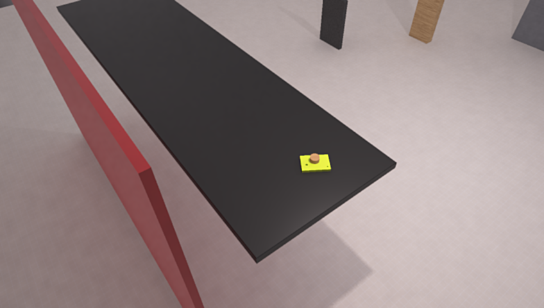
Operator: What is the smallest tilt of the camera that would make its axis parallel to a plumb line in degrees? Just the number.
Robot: 44
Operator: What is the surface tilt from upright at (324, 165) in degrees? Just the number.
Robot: 89
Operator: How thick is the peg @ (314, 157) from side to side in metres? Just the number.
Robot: 0.032
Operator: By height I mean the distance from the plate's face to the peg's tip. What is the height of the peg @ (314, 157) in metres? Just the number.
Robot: 0.016
